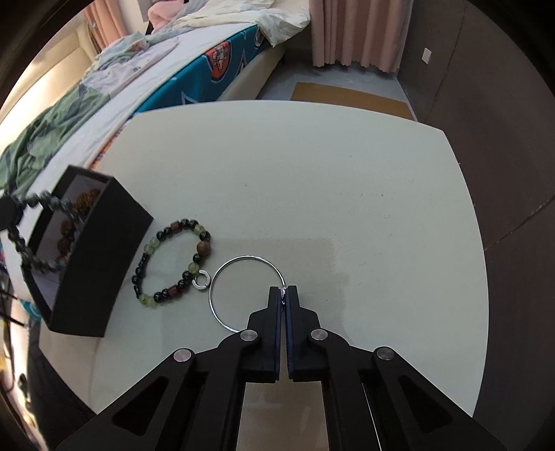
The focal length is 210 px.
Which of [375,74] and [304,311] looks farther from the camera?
[375,74]

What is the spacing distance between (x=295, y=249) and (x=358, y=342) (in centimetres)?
7.2

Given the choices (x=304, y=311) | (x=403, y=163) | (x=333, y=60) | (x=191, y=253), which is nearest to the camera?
(x=304, y=311)

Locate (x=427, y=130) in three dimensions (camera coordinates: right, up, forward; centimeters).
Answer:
(17.4, 12.8, 18.5)

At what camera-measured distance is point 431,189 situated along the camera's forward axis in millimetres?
152

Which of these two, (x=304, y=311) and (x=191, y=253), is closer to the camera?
(x=304, y=311)

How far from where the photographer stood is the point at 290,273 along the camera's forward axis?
0.134 m

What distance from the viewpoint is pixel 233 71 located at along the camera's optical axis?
0.560m

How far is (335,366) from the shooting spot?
0.061m

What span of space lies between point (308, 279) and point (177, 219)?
0.110m

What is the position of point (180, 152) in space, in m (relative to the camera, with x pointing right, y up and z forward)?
(-0.102, 0.088, 0.188)

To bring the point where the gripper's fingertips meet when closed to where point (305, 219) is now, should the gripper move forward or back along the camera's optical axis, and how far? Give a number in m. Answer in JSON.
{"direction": "forward", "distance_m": 0.019}

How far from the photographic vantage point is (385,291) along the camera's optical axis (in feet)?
0.406

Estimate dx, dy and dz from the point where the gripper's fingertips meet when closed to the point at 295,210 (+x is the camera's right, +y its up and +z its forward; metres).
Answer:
(0.010, 0.057, 0.023)

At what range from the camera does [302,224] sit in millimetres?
147

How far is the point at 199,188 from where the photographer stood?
166 mm

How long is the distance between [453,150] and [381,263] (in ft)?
2.697

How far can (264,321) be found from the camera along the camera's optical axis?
0.304ft

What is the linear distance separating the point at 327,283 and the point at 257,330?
5.9 cm

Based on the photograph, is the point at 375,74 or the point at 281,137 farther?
the point at 375,74

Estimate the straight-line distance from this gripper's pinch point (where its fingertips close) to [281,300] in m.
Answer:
0.012

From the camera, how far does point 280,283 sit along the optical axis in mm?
132

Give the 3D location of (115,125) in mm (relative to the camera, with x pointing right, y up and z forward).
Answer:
(-273, 186, 236)

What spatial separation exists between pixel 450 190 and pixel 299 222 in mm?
150

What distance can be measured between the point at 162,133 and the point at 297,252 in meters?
0.215

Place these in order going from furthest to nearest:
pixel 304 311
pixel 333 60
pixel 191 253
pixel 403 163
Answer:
1. pixel 333 60
2. pixel 403 163
3. pixel 191 253
4. pixel 304 311

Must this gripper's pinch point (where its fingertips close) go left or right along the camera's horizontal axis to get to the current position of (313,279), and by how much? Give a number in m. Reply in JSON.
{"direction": "right", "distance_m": 0.020}
